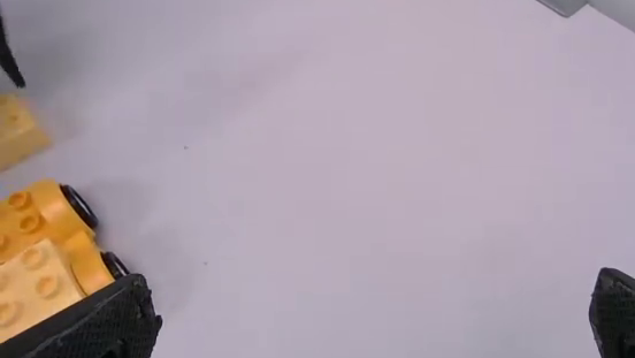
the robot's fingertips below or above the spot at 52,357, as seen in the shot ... above
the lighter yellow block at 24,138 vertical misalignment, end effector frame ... down by 42 millimetres
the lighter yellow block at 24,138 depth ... 254 millimetres
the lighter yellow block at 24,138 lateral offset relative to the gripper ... left by 198 millimetres
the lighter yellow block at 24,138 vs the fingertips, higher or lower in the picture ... higher
